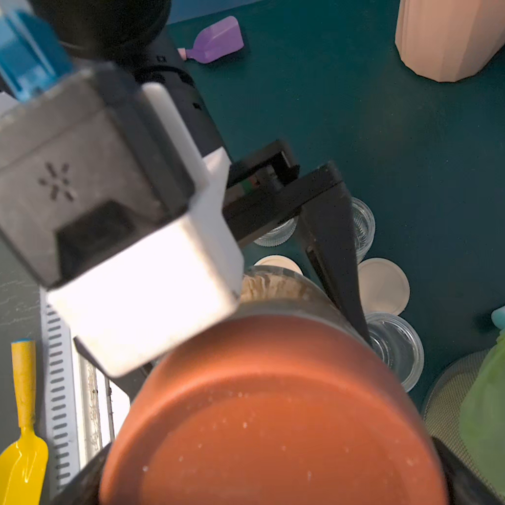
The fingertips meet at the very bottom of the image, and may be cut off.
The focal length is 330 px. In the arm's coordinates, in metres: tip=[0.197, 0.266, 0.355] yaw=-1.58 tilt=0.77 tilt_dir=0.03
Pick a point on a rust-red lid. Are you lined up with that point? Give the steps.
Rust-red lid: at (274, 457)
Spot straight below the gripper: (262, 462)
Gap right in the image ≈ 0.004 m
Gap up in the image ≈ 0.006 m
Image right, in the arm's axes = (cos(yaw), sin(yaw)) = (cos(-1.58), sin(-1.58)) = (-0.009, -1.000)
Image up, in the arm's axes = (-sin(yaw), cos(yaw)) = (1.000, -0.009)
Move = gap right * image right + gap up * image up = 0.004 * (-0.009, -1.000) + 0.006 * (1.000, -0.009) = (0.006, -0.004) m
Target = tip + move = (0.197, 0.266) + (0.006, -0.004) = (0.203, 0.262) m
Distance to move = sqrt(0.006^2 + (-0.004)^2) = 0.007 m
Lined up (within 0.02 m)? 0.007 < 0.02, so yes
